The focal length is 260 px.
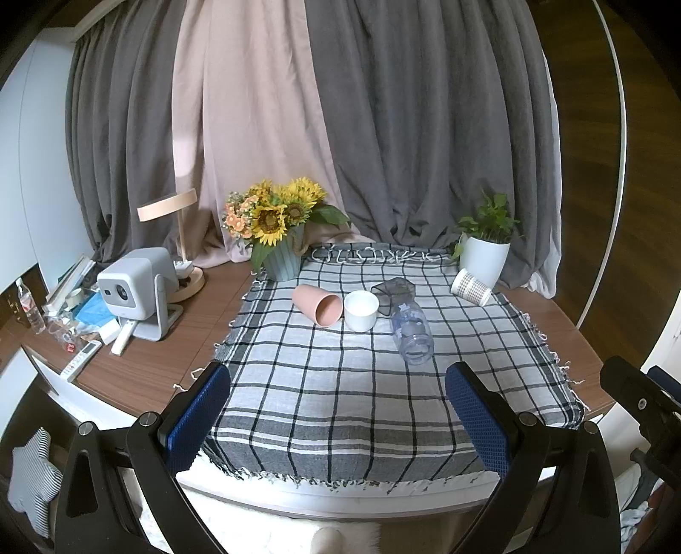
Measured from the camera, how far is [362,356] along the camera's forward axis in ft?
1.530

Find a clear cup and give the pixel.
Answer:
[410,333]

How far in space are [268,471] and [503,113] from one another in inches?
38.21

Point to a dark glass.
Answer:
[393, 291]

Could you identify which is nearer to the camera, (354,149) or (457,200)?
(354,149)

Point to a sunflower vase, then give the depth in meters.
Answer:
(281,260), 0.672 meters

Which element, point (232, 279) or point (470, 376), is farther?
point (232, 279)

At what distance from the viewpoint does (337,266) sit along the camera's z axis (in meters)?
0.781

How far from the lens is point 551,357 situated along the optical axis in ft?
1.319

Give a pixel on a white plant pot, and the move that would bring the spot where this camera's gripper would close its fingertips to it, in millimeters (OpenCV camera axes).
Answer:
(485,260), offset (372, -107, 451)

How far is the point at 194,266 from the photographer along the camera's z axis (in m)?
0.798

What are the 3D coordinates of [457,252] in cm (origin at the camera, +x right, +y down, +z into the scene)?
(30.0, -9.1, 60.2)

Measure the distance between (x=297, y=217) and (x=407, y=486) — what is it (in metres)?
0.604

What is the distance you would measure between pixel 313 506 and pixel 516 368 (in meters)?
0.522

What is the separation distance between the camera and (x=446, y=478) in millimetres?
350

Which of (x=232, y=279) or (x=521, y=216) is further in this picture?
(x=232, y=279)

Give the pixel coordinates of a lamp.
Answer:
(168, 206)

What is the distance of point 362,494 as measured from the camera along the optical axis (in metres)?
0.410

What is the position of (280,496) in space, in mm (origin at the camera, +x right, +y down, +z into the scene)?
(-124, 447, 425)

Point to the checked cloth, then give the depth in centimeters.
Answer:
[340, 384], 41.1 centimeters

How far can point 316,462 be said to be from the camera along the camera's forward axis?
1.057 feet

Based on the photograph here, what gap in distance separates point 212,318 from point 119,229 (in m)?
0.639

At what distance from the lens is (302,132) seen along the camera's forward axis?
24.06 inches
